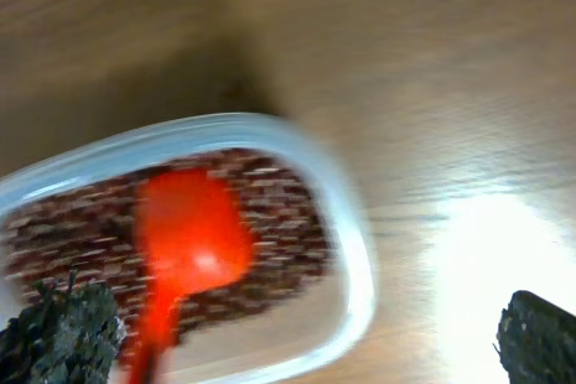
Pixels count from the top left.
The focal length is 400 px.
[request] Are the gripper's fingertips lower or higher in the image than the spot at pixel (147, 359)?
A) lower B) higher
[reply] B)
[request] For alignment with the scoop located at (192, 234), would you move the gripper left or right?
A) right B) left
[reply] B)
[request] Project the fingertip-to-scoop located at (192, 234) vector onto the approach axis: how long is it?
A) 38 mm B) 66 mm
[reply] B)
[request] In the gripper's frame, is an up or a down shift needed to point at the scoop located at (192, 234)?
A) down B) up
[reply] A)
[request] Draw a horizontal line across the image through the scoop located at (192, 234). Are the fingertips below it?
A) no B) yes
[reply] B)
